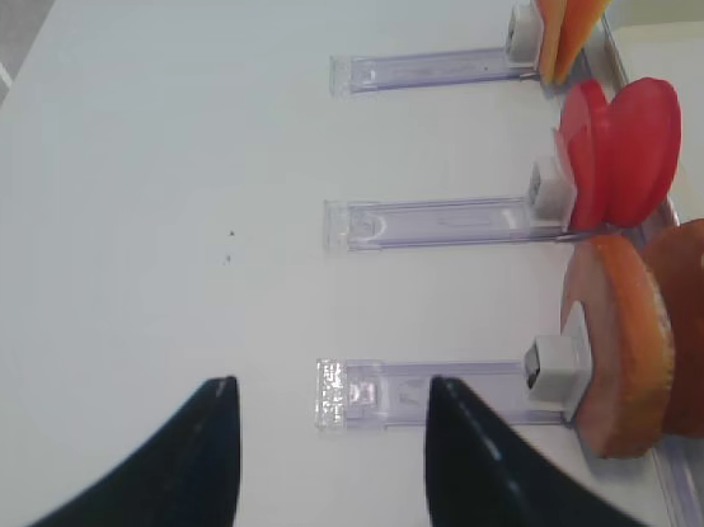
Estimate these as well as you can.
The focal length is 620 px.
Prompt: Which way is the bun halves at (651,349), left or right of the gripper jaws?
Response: Confirmed: right.

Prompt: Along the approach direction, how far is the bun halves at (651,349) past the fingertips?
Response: About 9.7 cm along the axis.

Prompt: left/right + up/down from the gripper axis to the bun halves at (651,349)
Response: Move the gripper 11.8 cm to the right and 4.5 cm down.

